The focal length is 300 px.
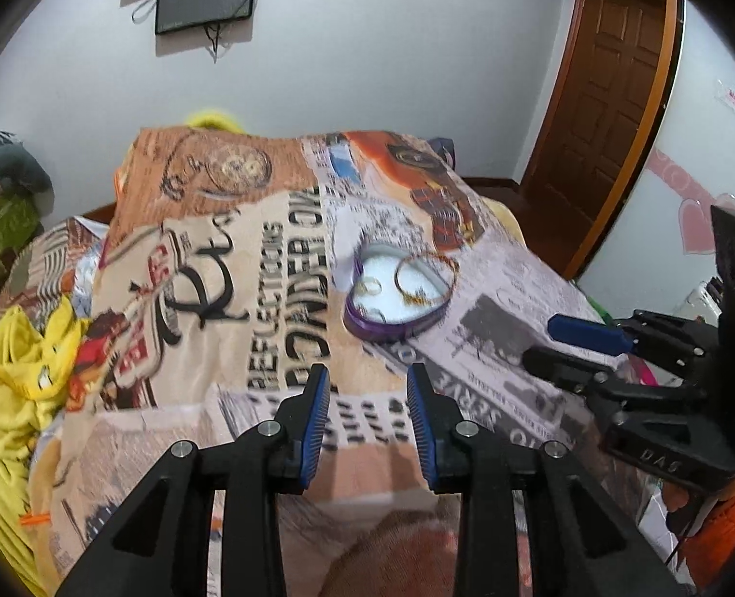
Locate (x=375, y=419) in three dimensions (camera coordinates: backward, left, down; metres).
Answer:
(-0.208, -0.006, 0.090)

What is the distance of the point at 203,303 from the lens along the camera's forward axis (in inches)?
9.03

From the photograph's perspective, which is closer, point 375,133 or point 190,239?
point 190,239

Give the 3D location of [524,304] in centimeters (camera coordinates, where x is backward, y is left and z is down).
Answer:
(-31.3, -18.3, 0.7)

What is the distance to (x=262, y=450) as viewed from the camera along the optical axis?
68mm

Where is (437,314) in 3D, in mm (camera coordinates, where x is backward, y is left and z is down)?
(-275, -66, 15)

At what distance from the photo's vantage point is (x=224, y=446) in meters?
0.072

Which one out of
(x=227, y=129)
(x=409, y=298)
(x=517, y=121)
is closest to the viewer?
(x=409, y=298)

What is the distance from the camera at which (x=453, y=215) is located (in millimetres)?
453

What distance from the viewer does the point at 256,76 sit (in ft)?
3.060

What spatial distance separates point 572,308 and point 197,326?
1.393 ft

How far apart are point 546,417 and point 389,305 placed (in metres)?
0.178

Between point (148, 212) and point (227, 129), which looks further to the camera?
point (227, 129)

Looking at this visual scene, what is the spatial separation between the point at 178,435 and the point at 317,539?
0.386 ft

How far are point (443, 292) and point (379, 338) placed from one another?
78 millimetres

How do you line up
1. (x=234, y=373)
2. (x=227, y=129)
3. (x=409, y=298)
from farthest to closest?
1. (x=227, y=129)
2. (x=409, y=298)
3. (x=234, y=373)

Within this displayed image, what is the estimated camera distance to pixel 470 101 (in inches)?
54.96

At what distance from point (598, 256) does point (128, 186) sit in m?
1.587

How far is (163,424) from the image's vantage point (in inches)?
6.52

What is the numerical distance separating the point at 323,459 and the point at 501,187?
2352 mm

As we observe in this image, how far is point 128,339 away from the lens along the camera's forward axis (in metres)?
0.230

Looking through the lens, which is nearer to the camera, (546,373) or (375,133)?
(546,373)

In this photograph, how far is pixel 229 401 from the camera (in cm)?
16.7
